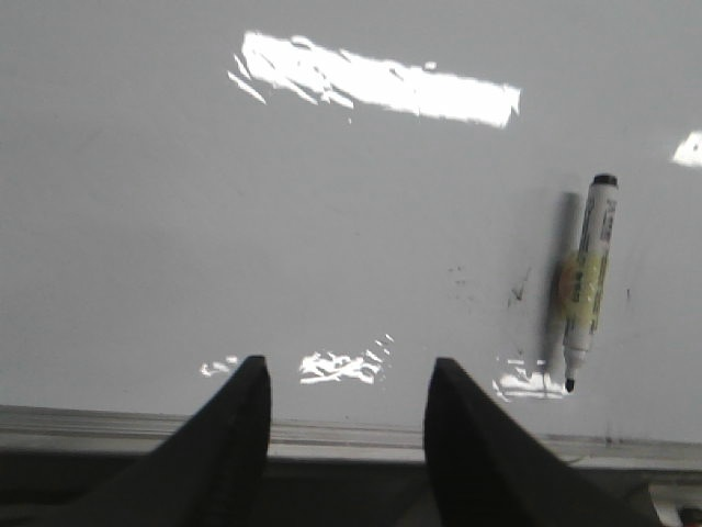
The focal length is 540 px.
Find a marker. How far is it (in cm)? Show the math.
Position in the image: (584, 302)
Opposite edges: (568, 391), (604, 174)
Size in the image = √((604 - 568)² + (391 - 174)²) = 220 px
Real size ≈ 13.2 cm
Distance = focal length · real size / size in the image = 540 · 13.2 / 220 = 32.4 cm
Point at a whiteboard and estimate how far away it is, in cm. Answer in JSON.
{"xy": [217, 200], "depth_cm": 27.5}
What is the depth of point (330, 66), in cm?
29.8
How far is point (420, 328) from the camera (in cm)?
30.5
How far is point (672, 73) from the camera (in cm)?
37.2
